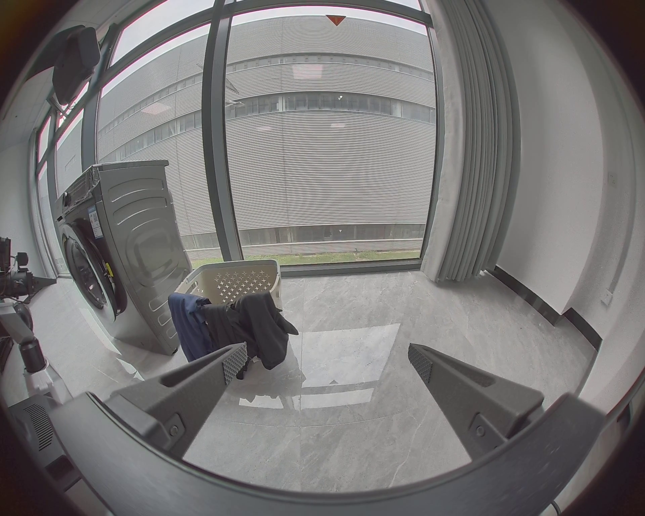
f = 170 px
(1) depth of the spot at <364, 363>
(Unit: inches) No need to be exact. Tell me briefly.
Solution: The spot at <364, 363> sits about 25 inches away.
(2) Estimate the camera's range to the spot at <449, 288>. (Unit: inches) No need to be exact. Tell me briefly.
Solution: Roughly 41 inches.
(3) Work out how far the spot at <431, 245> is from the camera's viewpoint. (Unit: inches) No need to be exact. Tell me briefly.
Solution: Close to 42 inches.
